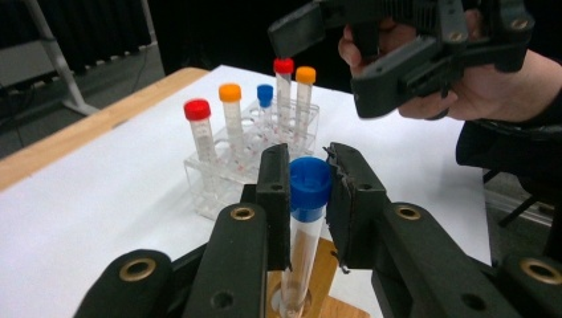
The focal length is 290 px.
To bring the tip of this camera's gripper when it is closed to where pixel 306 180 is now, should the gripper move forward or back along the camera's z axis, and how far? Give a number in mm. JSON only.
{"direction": "back", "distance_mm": 26}

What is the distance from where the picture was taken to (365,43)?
0.204 meters

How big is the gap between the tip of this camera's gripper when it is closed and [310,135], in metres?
0.257

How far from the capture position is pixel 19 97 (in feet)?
5.726

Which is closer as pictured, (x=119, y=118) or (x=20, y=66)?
(x=119, y=118)

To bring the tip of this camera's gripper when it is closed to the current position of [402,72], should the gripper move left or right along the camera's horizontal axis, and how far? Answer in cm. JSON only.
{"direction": "right", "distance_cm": 4.3}

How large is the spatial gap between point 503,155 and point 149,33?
2.803 meters

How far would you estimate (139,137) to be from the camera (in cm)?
41.6

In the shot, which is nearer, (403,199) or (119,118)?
(403,199)

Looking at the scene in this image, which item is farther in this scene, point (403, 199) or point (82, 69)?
point (82, 69)

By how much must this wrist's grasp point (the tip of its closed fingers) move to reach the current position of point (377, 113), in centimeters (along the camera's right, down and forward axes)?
(3.4, -2.9, 1.8)

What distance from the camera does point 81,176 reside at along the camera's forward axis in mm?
348

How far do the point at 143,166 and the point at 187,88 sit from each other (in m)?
0.223

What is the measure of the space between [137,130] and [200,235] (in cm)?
22.7

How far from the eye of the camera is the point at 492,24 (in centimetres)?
13.4

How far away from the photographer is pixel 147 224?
0.975 ft

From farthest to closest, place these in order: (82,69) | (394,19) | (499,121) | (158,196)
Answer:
1. (82,69)
2. (158,196)
3. (499,121)
4. (394,19)

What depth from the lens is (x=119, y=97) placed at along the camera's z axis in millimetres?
1781

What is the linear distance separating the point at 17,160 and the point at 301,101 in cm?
40.2

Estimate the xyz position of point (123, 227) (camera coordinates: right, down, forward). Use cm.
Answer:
(-16.1, 6.9, 29.3)

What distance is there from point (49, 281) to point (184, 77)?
0.470 meters

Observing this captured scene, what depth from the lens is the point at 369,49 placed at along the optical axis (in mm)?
207

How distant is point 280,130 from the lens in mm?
313

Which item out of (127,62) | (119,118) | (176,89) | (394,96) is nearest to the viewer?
(394,96)

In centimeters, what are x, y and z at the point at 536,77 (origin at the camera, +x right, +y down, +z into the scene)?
(18.8, -6.1, 21.1)

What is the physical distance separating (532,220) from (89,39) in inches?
108.10

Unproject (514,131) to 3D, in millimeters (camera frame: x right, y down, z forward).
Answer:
(206, -24, 251)
